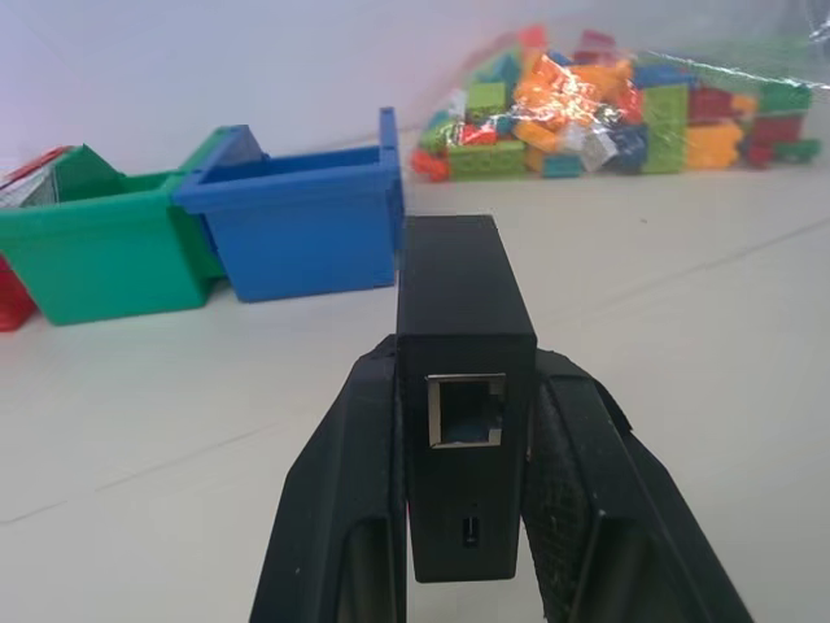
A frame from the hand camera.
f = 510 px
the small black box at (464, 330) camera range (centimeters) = 7.5
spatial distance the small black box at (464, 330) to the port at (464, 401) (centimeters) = 1.1
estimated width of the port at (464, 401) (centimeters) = 1.1
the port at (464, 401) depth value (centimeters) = 7.7
